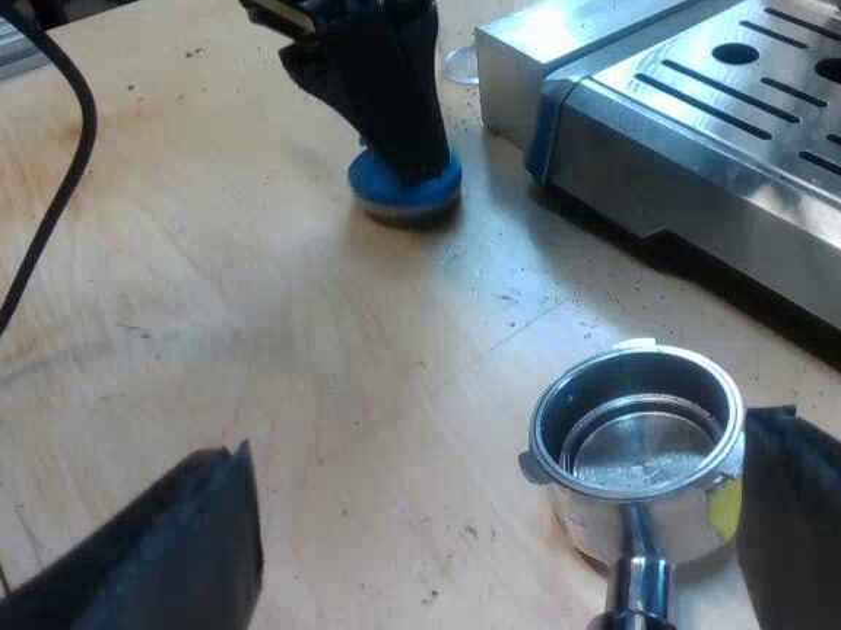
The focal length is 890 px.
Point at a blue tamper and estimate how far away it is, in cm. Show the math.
Location: (406, 191)
Edges: (350, 186), (460, 188)
Apparent size = √((460 − 350)² + (188 − 186)²) = 110 px
Physical size ≈ 4.7 cm
Distance from the camera = focal length × physical size / apparent size = 890 × 4.7 / 110 = 38.0 cm
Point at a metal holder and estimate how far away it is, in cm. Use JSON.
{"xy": [637, 444], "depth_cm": 27.2}
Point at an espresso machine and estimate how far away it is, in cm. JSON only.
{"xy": [759, 121], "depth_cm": 32.8}
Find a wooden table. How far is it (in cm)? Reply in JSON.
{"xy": [291, 368], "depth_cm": 33.2}
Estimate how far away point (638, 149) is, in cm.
33.2
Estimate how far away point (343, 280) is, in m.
0.37
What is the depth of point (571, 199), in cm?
39.6
